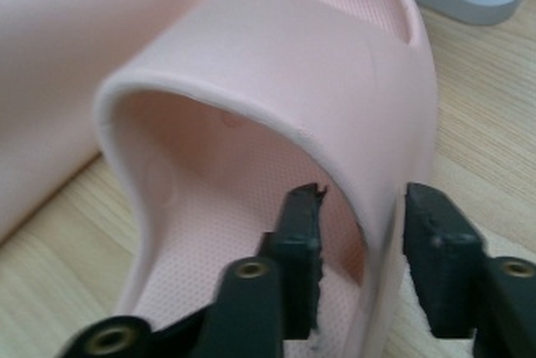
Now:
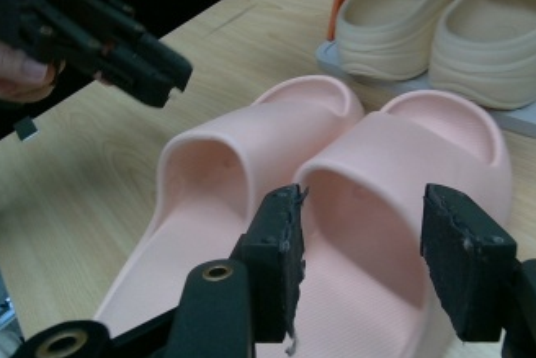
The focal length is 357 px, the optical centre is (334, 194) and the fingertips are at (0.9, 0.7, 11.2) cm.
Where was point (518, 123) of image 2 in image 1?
[449, 2]
